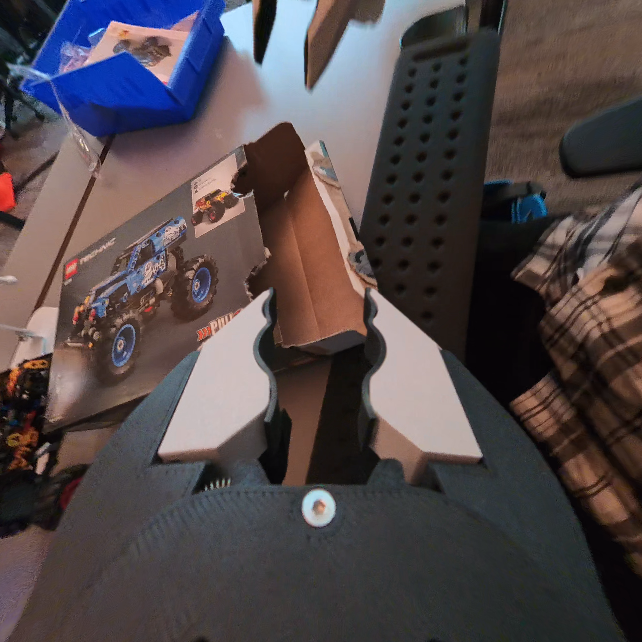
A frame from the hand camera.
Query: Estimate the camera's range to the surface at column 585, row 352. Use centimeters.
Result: approx. 19.7 centimeters
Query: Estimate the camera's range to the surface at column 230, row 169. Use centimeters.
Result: approx. 23.4 centimeters
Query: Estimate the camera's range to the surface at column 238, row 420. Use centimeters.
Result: approx. 6.9 centimeters
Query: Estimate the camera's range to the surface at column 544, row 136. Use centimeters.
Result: approx. 94.5 centimeters
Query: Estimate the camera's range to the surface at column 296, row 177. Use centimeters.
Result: approx. 27.3 centimeters
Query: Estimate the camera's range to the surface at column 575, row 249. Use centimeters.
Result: approx. 24.7 centimeters
